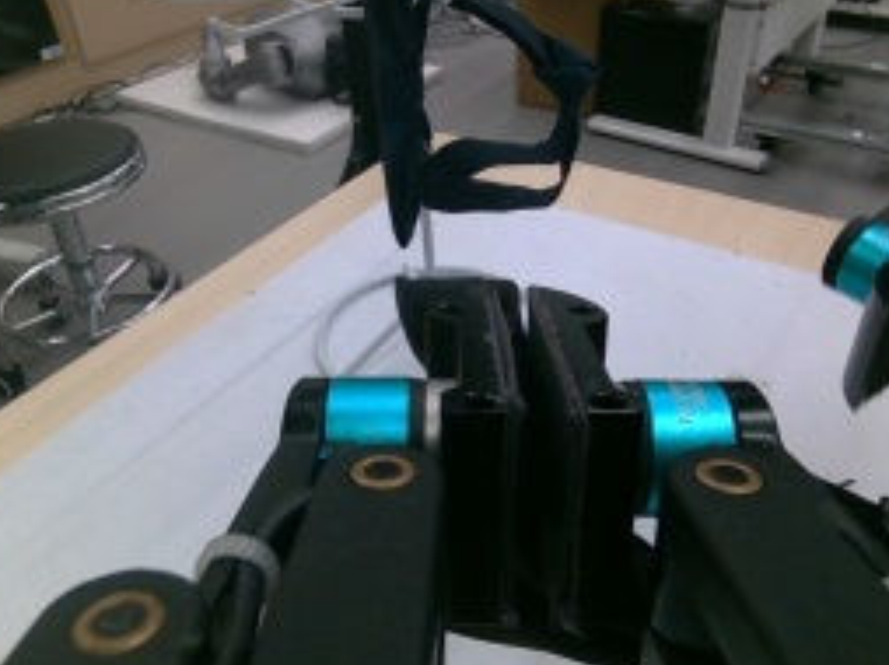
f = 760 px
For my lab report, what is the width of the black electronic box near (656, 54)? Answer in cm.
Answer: From the image, the width of the black electronic box near (656, 54) is estimated at 29.0 cm.
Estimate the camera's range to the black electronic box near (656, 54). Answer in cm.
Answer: Along the camera's viewing axis, the black electronic box near (656, 54) is 200.6 cm out.
